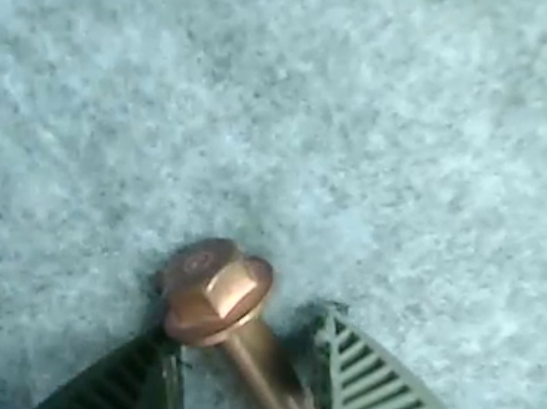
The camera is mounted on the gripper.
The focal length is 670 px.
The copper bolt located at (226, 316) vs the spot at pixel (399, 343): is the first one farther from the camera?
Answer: Nope.
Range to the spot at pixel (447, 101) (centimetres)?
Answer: The spot at pixel (447, 101) sits about 11.8 cm away.
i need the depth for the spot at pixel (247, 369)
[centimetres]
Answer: The spot at pixel (247, 369) sits about 11.8 cm away.
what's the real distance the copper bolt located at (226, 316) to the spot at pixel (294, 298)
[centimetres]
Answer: The distance is about 2.1 cm.
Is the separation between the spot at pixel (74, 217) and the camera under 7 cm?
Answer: Nope.
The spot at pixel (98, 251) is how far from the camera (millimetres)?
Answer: Depth: 114 mm.
